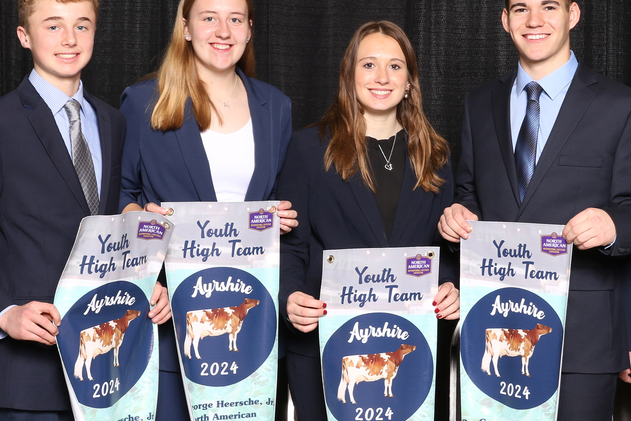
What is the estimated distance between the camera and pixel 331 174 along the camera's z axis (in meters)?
2.39

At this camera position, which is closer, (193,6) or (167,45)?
(193,6)

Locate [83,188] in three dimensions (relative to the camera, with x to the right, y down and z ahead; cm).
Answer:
(-58, -6, 226)

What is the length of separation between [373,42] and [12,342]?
4.00 ft

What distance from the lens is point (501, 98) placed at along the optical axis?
2.49 m

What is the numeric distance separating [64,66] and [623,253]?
1.54 metres

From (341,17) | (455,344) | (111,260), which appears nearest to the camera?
(111,260)

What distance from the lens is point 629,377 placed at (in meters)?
2.53

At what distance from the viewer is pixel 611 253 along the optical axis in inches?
88.5

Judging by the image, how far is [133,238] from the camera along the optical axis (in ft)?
7.21

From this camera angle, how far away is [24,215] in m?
2.20

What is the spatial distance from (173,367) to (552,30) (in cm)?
140

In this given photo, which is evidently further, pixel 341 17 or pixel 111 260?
pixel 341 17

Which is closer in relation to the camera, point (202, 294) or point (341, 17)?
point (202, 294)

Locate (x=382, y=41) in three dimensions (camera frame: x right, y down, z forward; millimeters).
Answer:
(189, -470, 2391)

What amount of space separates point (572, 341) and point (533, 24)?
884 millimetres

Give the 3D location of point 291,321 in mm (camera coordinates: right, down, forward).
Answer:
(-63, 298, 2334)

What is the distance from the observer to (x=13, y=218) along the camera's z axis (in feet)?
7.25

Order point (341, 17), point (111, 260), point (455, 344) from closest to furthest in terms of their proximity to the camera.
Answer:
point (111, 260) < point (455, 344) < point (341, 17)

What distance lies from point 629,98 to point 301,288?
3.48 feet

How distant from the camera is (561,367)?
227cm

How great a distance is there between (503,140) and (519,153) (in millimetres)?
59

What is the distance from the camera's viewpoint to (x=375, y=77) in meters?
2.38
